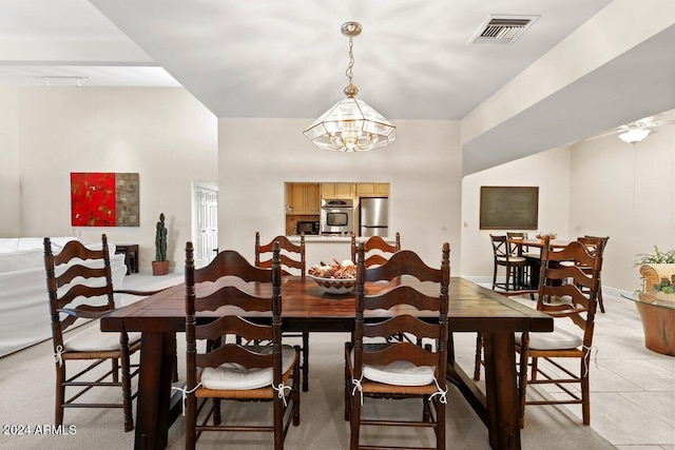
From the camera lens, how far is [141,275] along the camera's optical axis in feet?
23.2

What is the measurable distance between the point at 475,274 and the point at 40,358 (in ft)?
21.7

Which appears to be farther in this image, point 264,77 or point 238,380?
point 264,77

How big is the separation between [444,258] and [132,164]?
7731 mm

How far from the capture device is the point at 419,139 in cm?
482

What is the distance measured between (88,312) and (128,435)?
0.75m

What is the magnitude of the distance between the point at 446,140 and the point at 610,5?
2.70m

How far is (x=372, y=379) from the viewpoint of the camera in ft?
5.40

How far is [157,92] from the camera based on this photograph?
7.20 metres

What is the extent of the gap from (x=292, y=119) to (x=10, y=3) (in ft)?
10.1

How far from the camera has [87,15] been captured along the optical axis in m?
3.49

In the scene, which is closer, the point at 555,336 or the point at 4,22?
the point at 555,336

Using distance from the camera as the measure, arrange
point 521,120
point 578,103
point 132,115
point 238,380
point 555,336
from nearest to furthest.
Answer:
1. point 238,380
2. point 555,336
3. point 578,103
4. point 521,120
5. point 132,115

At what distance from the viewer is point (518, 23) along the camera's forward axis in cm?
237

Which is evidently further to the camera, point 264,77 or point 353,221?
point 353,221

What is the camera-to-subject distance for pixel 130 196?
727 centimetres

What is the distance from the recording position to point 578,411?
2203mm

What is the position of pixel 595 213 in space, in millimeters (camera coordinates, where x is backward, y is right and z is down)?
(-5934, 4580, -206)

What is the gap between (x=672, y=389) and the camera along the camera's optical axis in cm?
251

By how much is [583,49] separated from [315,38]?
196 cm

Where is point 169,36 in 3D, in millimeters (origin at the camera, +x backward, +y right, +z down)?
(-2570, -1294, -1452)

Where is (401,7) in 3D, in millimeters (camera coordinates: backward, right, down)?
(-2213, 423, -1439)

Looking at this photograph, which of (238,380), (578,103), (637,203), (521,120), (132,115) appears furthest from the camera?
(132,115)
